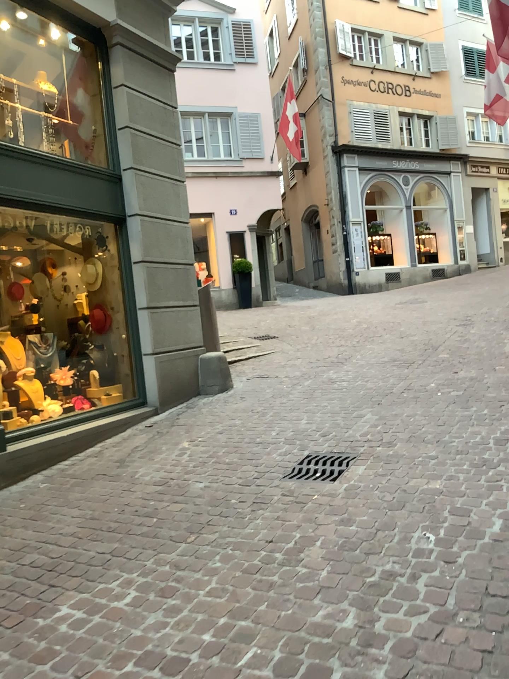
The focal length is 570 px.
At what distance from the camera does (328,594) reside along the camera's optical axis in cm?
220

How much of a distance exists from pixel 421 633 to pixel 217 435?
296 cm

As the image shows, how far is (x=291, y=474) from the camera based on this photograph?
359cm

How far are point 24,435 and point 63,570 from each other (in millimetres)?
2296

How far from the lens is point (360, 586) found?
2223mm

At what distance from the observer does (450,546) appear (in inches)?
95.6

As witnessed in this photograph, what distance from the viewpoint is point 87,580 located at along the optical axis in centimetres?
261

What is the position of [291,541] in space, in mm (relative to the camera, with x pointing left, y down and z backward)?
(-182, 991, -2688)

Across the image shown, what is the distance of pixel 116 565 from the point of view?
272 cm

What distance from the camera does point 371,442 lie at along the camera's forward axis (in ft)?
13.0

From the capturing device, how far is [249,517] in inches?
120

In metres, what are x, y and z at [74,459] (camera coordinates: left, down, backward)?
(1.44, 1.02, -4.57)

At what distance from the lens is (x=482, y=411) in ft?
14.0

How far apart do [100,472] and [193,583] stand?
1.90m

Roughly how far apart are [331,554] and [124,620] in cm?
91

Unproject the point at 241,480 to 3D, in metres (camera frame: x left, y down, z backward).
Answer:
(0.08, 0.95, -3.63)
